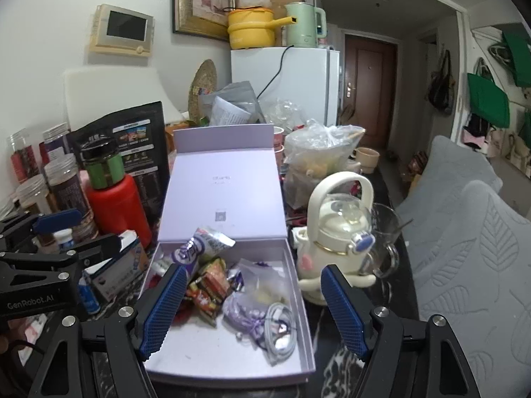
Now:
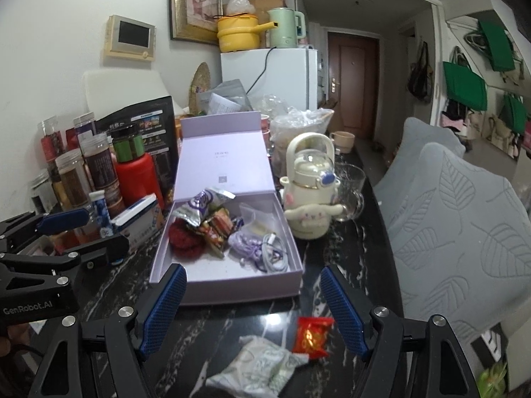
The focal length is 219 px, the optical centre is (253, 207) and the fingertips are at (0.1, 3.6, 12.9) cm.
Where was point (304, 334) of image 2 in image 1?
out of view
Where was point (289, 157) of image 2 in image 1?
[312, 206]
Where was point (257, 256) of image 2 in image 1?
[257, 334]
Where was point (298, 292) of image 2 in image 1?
[305, 379]
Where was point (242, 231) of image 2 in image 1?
[241, 299]
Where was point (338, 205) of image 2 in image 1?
[370, 275]
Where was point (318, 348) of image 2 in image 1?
out of view
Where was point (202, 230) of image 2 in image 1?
[189, 294]
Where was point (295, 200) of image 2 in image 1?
[314, 266]
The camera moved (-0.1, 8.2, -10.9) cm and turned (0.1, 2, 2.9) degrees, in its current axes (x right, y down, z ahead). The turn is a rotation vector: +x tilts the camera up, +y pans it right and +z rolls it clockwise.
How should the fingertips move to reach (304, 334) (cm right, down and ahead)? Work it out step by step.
In image 1: out of view, so can't triangulate
Depth by eye ~ 23.5 cm
Right of the camera ~ 6.3 cm
Down from the camera ~ 16.0 cm
From the fingertips = (right, down, depth) - fingertips = (6.3, 16.0, 23.5) - (0.1, 3.6, 12.9) = (6.2, 12.4, 10.6) cm
Would closing now pinch that exact spot? no
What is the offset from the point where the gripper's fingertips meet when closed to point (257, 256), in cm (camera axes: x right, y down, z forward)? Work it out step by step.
In image 1: (257, 334)
Lens distortion: too large to triangulate
Depth by eye ~ 35.8 cm
Right of the camera ~ 0.5 cm
Down from the camera ~ 8.3 cm
From the fingertips = (right, down, depth) - fingertips = (0.5, 8.3, 35.8) - (0.1, 3.6, 12.9) = (0.4, 4.7, 22.9) cm
Would closing now pinch that exact spot? no
